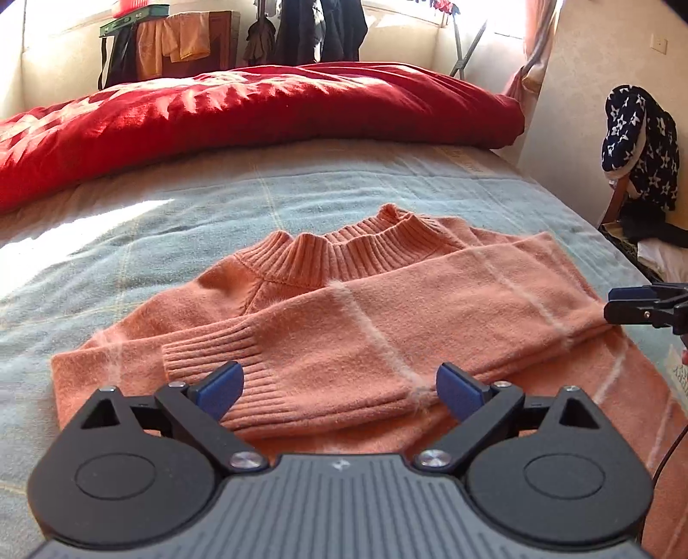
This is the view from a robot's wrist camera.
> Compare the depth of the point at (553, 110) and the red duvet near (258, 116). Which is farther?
The point at (553, 110).
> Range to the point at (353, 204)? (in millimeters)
Around 355 millimeters.
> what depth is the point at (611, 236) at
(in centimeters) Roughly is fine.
Around 75 centimeters.
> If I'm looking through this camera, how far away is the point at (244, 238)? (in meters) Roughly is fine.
Around 0.29 meters.
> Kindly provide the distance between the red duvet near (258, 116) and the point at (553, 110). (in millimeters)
Around 1603 millimeters.
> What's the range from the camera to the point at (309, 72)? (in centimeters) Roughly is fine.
Around 56 centimeters.
